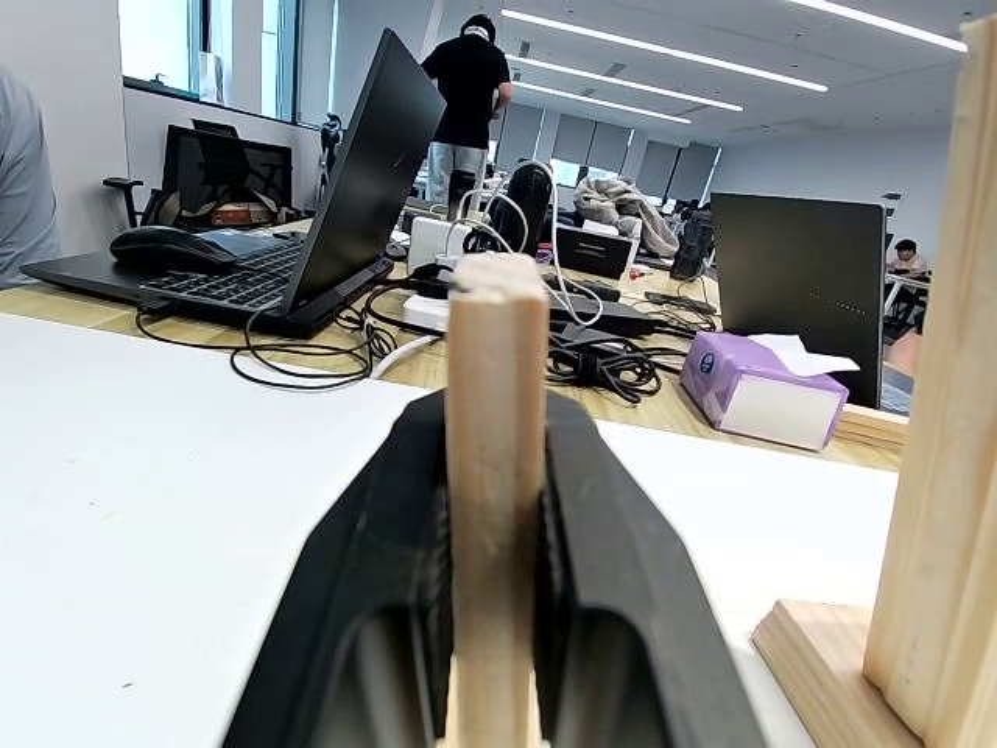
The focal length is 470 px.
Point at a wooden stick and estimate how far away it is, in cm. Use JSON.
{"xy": [494, 468], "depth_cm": 6.5}
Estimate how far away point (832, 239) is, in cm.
52.6
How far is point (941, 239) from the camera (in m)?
0.133
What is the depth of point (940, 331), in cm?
13.6
